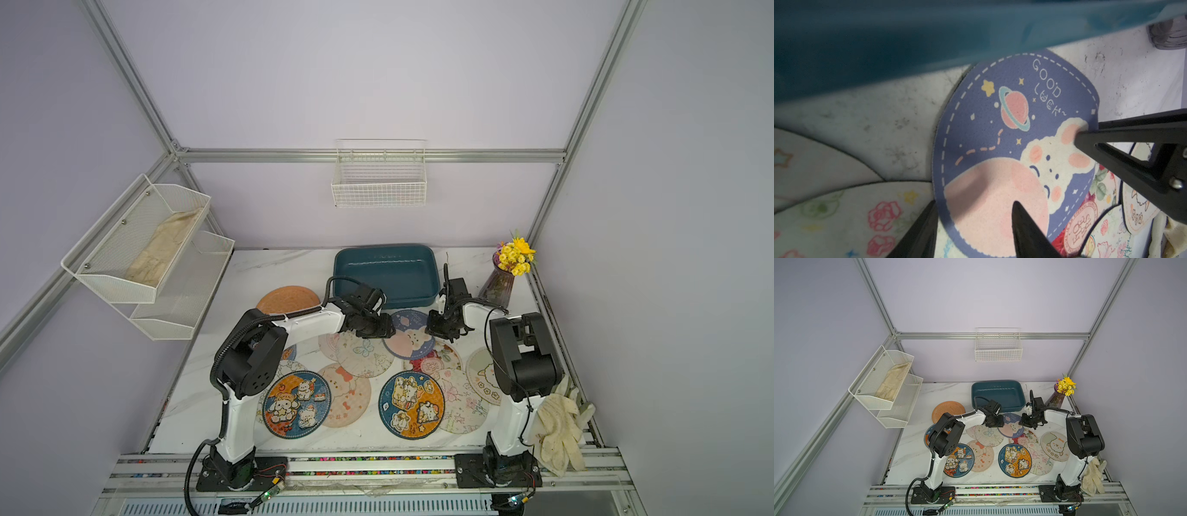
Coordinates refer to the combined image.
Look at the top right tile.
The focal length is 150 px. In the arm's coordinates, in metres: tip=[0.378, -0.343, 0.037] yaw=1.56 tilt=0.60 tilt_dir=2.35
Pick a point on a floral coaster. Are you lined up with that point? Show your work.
Floral coaster: at (841, 212)
Going straight down, the gripper lands at: (972, 201)
Offset right in the image ~ -0.074 m
Offset up in the image ~ 0.008 m (as if seen from straight overhead; perspective puts the point's pixel below the landing spot)
Image right, in the arm's axes = (cos(yaw), sin(yaw)) = (cos(1.56), sin(1.56)) = (0.011, 1.000)
Image up, in the arm's axes = (-sin(yaw), cos(yaw)) = (-1.000, 0.011)
Move = offset right * image right + offset up * image up = -0.074 * (0.011, 1.000) + 0.008 * (-1.000, 0.011) = (-0.009, -0.074) m
Target = tip + move = (0.378, -0.343) + (-0.009, -0.074) = (0.369, -0.417) m
Distance to move = sqrt((-0.009)**2 + (-0.074)**2) = 0.075 m
Lined up (within 0.02 m)? 0.075 >= 0.02, so no
